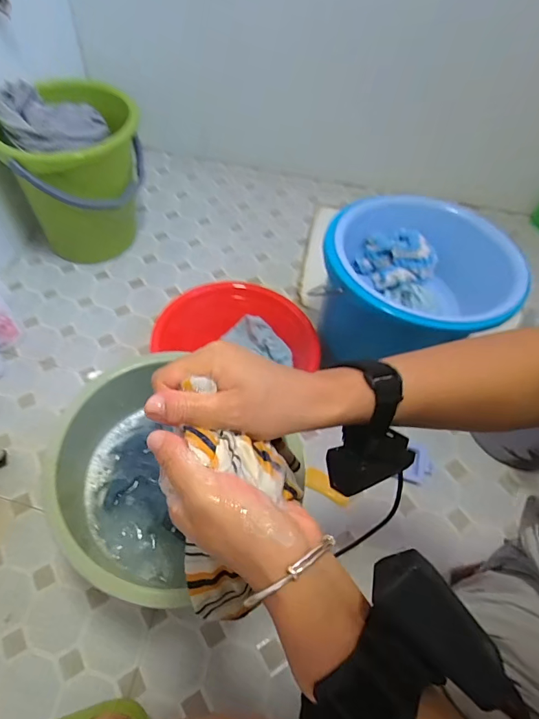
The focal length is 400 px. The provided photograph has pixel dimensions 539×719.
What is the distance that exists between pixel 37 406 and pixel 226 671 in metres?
0.603

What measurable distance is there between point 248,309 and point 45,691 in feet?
2.510

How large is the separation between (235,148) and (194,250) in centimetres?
56.3

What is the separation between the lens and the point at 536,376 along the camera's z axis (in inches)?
13.40

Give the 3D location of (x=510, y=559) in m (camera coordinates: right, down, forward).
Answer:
(0.193, 0.168, 0.367)

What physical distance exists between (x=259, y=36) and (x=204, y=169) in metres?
0.383

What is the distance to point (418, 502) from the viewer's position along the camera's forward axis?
0.811 metres

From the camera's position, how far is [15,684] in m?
0.534

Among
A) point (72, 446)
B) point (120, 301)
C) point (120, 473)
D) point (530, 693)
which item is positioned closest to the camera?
point (530, 693)

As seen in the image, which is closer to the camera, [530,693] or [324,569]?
[324,569]

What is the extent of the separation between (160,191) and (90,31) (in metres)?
0.488

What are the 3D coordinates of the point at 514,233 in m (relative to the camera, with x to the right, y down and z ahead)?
(0.662, -0.349, 1.289)

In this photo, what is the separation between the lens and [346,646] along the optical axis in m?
0.207

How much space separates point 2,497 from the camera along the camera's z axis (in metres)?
0.673

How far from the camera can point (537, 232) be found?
4.327ft

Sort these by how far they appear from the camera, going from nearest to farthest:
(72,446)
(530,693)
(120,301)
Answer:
(530,693)
(72,446)
(120,301)

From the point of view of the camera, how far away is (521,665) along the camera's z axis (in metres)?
0.287

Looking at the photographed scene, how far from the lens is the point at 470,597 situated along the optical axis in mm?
346

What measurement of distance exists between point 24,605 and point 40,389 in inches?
16.32

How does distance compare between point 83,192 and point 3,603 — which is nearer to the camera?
point 3,603

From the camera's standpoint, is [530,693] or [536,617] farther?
[536,617]

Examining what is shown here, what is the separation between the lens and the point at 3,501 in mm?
668

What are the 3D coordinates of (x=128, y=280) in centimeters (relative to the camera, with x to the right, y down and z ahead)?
(-37.5, -20.2, 100.4)
